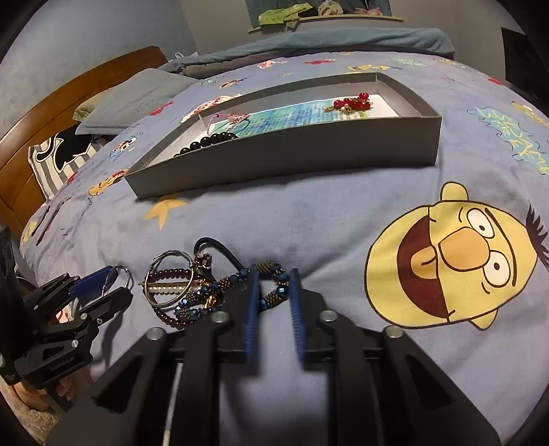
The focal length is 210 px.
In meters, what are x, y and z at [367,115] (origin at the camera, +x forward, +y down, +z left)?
(0.188, -0.113, -0.098)

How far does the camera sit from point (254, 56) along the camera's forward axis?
3.000 ft

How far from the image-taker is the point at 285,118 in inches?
9.41

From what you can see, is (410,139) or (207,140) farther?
(207,140)

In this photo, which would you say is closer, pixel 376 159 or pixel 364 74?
pixel 376 159

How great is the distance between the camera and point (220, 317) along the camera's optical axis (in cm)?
7.4

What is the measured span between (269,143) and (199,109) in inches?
17.49

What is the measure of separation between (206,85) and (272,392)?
101.4 cm

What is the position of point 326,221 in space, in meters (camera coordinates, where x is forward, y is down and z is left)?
(0.116, -0.001, -0.029)

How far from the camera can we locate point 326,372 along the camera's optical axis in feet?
0.249

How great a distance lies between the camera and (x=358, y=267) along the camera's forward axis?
0.318 feet

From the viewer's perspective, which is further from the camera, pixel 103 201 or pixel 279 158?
pixel 103 201

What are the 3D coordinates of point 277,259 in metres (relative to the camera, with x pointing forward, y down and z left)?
(0.117, 0.020, -0.002)

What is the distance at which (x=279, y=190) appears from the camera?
141 mm

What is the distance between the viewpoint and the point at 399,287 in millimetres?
84

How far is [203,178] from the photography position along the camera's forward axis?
0.549 ft

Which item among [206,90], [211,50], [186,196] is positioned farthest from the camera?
[211,50]

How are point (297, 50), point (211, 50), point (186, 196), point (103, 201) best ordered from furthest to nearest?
point (211, 50), point (297, 50), point (103, 201), point (186, 196)

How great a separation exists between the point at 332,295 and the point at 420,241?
0.176ft

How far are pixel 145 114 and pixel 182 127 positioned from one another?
2.058ft

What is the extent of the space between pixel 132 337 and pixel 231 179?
0.487 ft

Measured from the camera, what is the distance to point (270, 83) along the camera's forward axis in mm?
460

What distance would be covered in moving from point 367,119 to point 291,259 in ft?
0.301
